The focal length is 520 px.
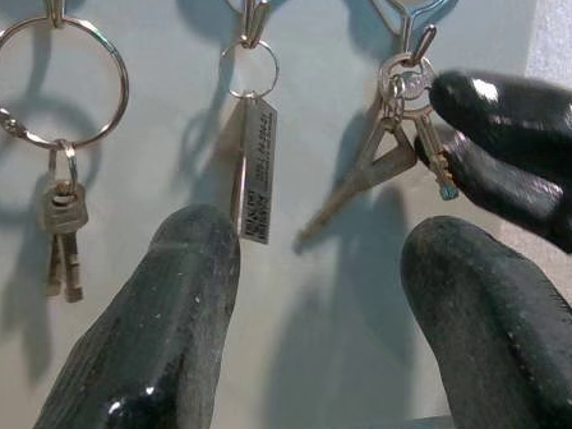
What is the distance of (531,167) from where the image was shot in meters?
0.14

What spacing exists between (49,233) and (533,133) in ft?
0.47

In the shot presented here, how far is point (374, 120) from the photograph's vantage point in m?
0.19

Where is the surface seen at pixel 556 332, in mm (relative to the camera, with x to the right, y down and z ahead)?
(33, 15, 65)

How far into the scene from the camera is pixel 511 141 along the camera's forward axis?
0.14 m

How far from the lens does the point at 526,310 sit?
0.07 metres

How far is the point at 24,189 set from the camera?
0.530ft

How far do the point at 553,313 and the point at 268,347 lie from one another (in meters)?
0.15

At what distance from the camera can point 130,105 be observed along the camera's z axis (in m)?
0.17

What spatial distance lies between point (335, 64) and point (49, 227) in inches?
4.33

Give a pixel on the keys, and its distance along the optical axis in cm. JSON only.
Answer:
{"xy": [390, 134], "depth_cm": 19.5}

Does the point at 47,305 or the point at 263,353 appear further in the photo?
the point at 263,353

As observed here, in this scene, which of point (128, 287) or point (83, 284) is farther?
point (83, 284)

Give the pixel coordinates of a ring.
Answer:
(276, 73)

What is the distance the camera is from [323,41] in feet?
0.59

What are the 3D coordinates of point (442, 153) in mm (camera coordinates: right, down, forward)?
(52, -20, 172)

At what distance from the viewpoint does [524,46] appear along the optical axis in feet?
0.68

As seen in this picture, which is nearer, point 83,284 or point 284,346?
point 83,284

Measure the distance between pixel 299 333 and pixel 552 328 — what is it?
0.15 m
